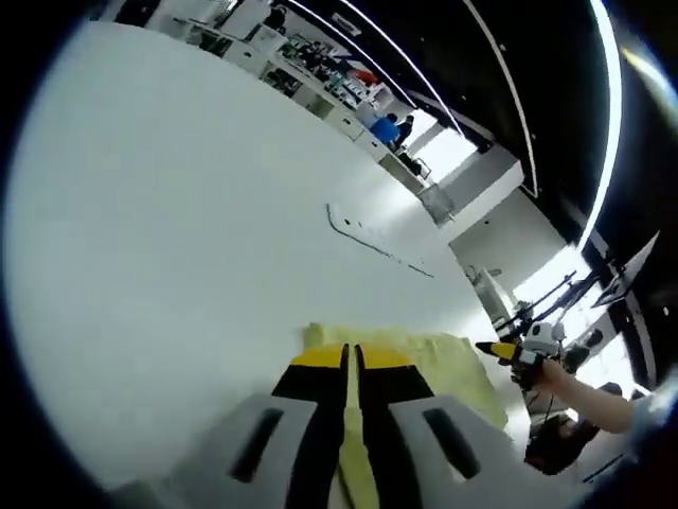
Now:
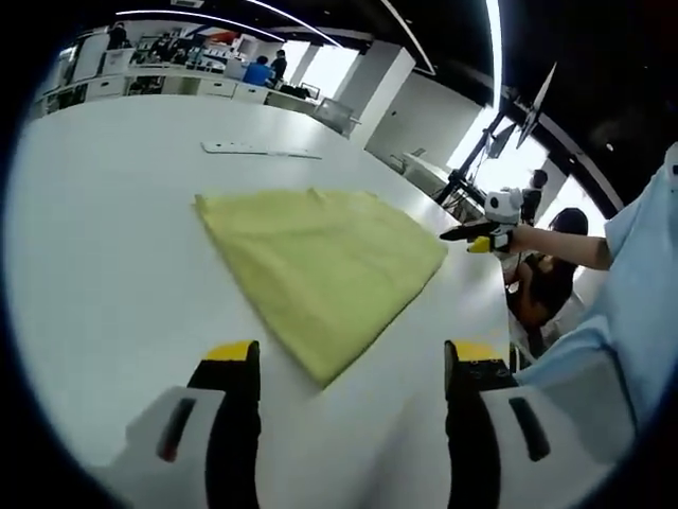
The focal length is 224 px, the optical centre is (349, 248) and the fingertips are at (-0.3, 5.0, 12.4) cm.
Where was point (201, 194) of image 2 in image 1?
[319, 322]
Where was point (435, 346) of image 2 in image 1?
out of view
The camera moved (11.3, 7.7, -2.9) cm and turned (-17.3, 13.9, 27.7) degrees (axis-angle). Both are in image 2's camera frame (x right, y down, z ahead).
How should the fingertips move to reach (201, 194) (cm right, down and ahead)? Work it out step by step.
Same point in image 1: (319, 322)
Lens distortion: too large to triangulate
Estimated depth ≈ 21.1 cm
Right of the camera ≈ -17.1 cm
Down from the camera ≈ -6.3 cm
Offset = (right, down, depth) − fingertips = (-17.1, -6.3, 21.1) − (-0.3, 5.0, 12.4) = (-16.8, -11.3, 8.7) cm
Between the fingers? no
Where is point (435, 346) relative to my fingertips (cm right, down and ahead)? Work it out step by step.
Same point in image 1: out of view, so can't triangulate
Estimated depth ≈ 21.3 cm
Right of the camera ≈ 9.3 cm
Down from the camera ≈ 10.5 cm
Offset = (right, down, depth) − fingertips = (9.3, 10.5, 21.3) − (-0.3, 5.0, 12.4) = (9.6, 5.5, 8.9) cm
Between the fingers? no
